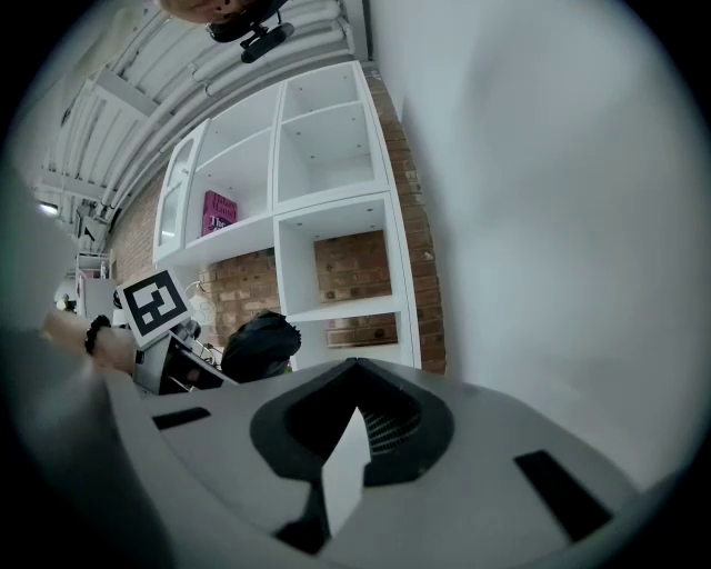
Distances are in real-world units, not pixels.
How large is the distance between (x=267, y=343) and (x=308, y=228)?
36.2cm

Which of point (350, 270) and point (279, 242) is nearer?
point (279, 242)

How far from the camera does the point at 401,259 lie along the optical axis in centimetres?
34.6

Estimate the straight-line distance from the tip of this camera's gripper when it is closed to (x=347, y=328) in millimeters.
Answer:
606

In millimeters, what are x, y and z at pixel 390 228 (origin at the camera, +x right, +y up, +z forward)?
(68, 115, 356)

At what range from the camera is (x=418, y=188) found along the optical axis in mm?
657

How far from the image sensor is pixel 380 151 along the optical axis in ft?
1.146

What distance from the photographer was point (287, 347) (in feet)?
0.689

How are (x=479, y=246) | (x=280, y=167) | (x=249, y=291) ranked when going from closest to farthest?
(x=479, y=246) < (x=280, y=167) < (x=249, y=291)

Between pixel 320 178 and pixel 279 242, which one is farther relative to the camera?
pixel 320 178

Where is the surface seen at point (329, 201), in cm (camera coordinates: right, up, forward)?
(-6.9, 18.0, 35.9)

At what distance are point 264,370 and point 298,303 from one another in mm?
254

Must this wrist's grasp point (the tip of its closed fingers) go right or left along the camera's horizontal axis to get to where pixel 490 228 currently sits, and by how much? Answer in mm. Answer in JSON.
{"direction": "right", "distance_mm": 281}

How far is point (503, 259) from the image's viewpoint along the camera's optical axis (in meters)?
0.265

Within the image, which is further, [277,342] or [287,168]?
[287,168]

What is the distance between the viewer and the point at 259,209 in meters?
0.657

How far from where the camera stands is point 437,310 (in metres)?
0.646

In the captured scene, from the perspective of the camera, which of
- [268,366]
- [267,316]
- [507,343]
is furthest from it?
[507,343]

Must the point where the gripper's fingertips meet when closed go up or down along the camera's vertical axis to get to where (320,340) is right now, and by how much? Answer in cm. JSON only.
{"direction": "down", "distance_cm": 15.2}

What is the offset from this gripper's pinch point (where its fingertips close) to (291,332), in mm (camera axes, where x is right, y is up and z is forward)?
(-89, -21, 115)

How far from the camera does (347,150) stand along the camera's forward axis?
1.821ft

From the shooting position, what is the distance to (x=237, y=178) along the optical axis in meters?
0.563

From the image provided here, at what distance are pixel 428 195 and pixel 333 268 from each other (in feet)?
1.596

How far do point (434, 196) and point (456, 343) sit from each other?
21.15 inches

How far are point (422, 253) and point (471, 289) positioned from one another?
29.2 cm

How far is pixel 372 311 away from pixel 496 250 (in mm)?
289

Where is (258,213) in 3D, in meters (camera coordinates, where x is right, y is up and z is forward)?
(-0.455, 0.300, 0.658)
